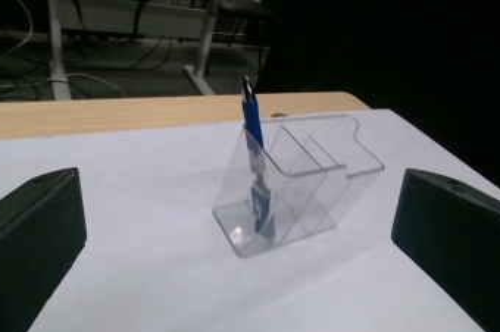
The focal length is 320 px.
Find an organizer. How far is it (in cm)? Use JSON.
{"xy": [300, 194], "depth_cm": 24.4}
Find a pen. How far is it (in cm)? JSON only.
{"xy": [259, 193], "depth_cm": 24.2}
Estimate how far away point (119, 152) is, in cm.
33.7
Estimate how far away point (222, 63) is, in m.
2.141
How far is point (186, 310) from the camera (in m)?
0.233
